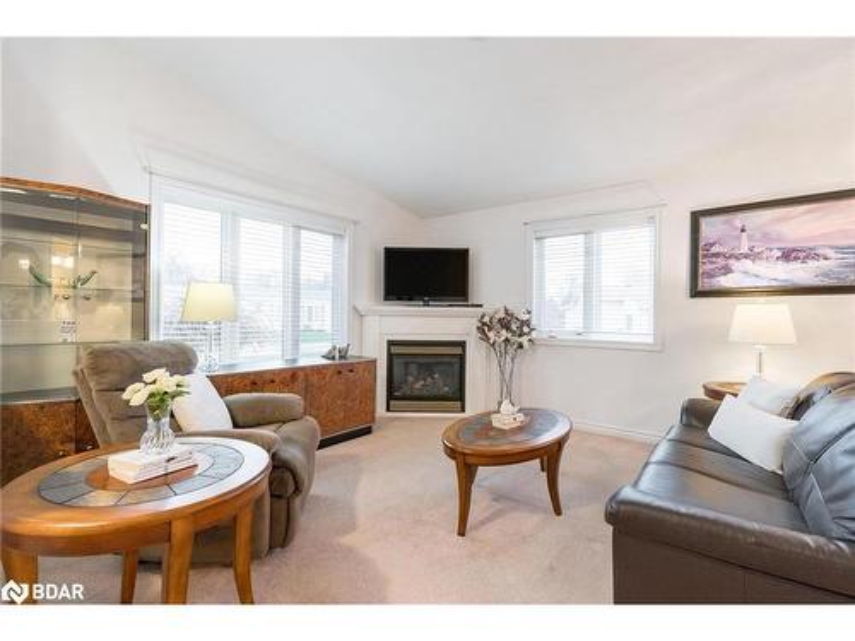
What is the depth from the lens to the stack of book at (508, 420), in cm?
256.5
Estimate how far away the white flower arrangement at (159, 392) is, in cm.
148.3
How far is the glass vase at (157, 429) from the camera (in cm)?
150.0
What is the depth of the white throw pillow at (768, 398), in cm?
238.7
